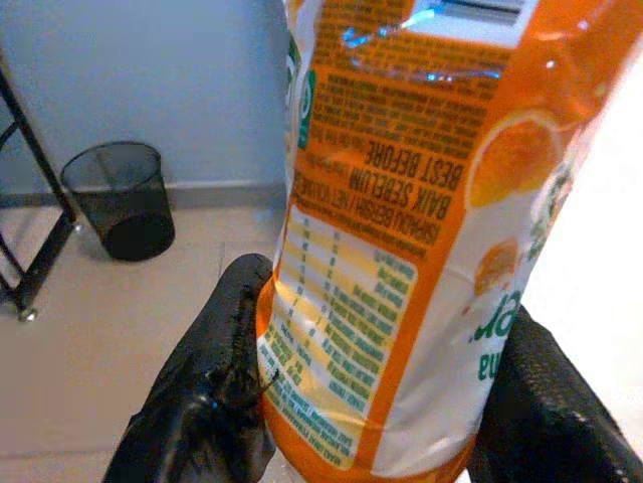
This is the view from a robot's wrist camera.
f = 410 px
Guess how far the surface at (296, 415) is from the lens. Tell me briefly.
Depth: 6.1 centimetres.

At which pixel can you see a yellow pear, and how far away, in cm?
I can't answer that: there isn't a yellow pear in the photo.

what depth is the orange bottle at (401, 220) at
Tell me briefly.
It's 5.6 centimetres away.

